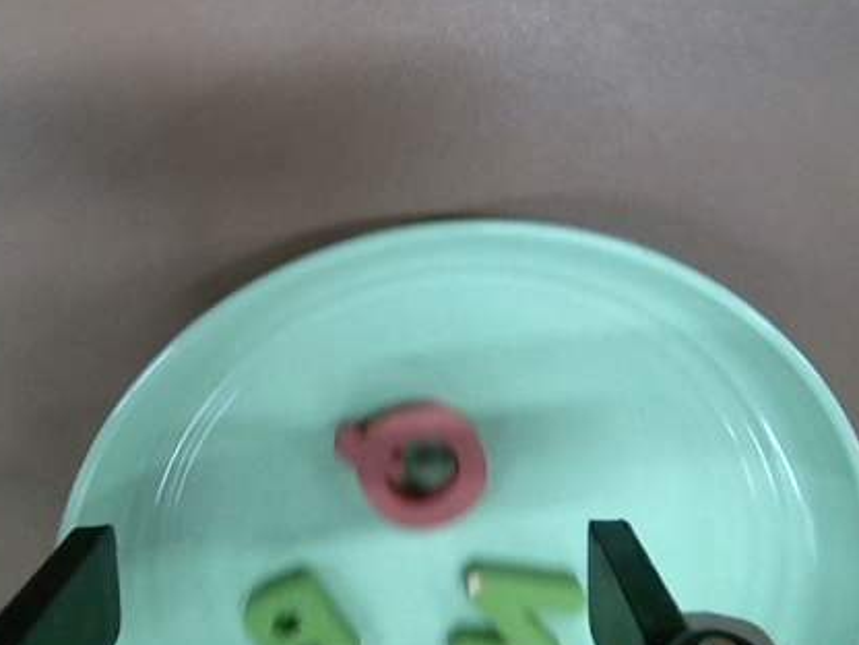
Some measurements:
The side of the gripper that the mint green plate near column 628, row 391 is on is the right.
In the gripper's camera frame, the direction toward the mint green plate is up.
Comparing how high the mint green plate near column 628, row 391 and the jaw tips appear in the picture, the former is higher.
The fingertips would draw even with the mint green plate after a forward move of 0.037 meters.
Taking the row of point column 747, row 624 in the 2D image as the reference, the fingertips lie above it.
